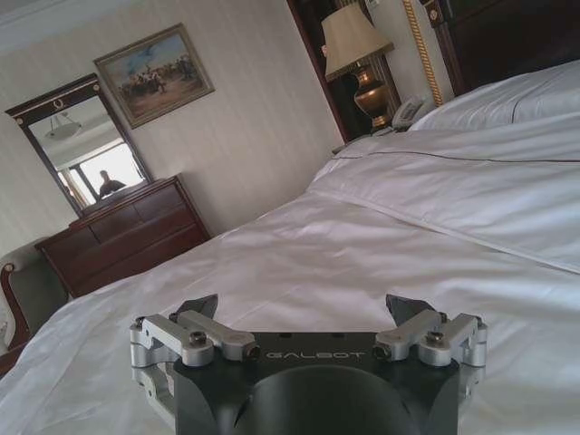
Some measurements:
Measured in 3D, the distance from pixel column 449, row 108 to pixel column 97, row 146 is 2.74 m.
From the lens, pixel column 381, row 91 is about 2.13 m away.
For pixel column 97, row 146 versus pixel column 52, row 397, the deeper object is pixel column 97, row 146.
